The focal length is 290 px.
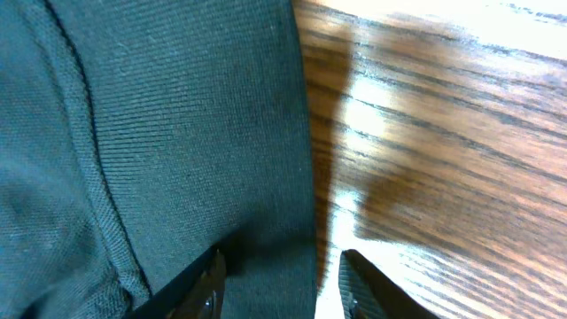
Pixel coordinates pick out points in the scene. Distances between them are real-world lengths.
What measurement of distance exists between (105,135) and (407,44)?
0.115 metres

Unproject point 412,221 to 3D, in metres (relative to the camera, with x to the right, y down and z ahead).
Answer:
(0.045, 0.022, 0.098)

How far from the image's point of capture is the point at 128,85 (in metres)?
0.107

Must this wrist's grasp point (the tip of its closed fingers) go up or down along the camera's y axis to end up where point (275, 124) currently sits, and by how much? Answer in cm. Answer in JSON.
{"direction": "up", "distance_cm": 4.7}

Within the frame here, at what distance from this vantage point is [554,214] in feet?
0.271

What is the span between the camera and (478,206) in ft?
0.293

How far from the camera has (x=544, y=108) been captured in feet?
0.251

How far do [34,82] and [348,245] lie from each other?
0.145 meters

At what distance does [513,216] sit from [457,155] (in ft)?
0.082

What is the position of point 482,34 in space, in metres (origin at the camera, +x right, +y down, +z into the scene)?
(0.054, -0.034, 0.077)

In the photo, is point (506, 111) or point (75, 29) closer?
point (506, 111)

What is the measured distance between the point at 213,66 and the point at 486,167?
0.304 ft

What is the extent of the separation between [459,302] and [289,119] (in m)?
0.088

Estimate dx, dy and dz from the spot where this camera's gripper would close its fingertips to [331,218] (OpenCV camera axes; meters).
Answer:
(0.019, -0.012, 0.014)

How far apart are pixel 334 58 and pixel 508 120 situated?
0.053 metres

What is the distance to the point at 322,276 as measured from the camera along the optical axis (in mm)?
119

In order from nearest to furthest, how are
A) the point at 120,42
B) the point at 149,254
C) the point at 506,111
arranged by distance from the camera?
the point at 506,111 < the point at 120,42 < the point at 149,254

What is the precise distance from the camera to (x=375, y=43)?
87 millimetres

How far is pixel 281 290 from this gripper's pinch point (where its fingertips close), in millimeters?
35

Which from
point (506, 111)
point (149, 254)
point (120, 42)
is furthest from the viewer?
point (149, 254)

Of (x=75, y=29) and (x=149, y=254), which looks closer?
(x=75, y=29)

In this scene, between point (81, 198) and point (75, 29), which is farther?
point (81, 198)

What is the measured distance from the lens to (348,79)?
0.093m

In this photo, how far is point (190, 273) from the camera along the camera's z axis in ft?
0.238

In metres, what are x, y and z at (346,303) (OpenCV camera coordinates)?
(0.020, 0.045, 0.088)

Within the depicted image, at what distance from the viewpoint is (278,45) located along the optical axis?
9.3cm

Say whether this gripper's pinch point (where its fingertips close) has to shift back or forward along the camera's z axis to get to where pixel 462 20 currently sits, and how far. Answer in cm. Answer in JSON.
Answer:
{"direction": "back", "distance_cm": 1.7}
